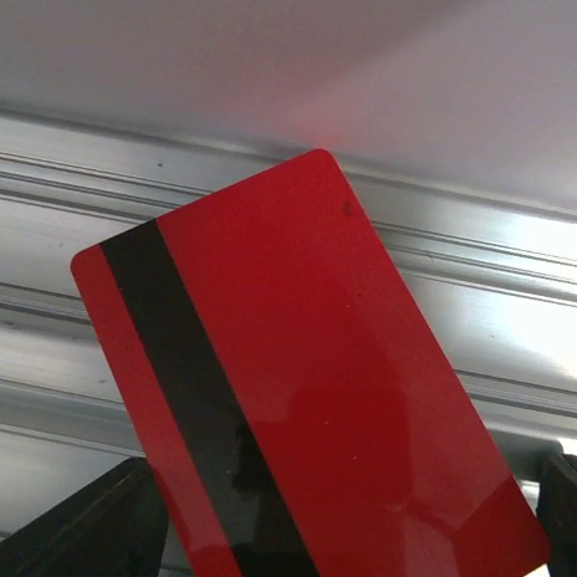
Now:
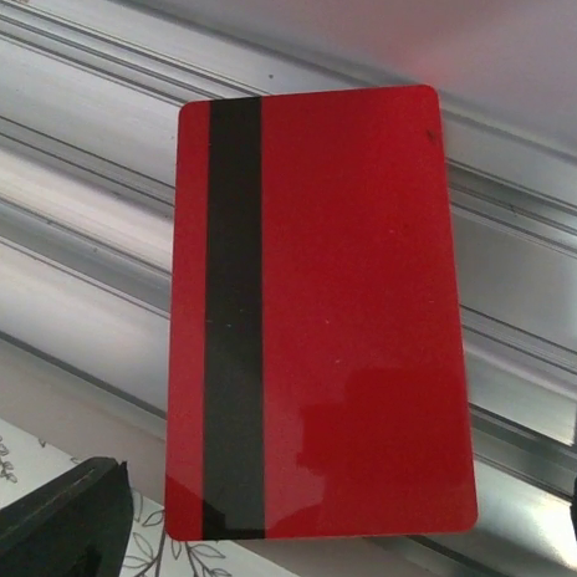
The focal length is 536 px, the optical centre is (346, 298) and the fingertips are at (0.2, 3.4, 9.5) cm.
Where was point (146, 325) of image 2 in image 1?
[68, 461]
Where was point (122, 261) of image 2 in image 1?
[29, 393]
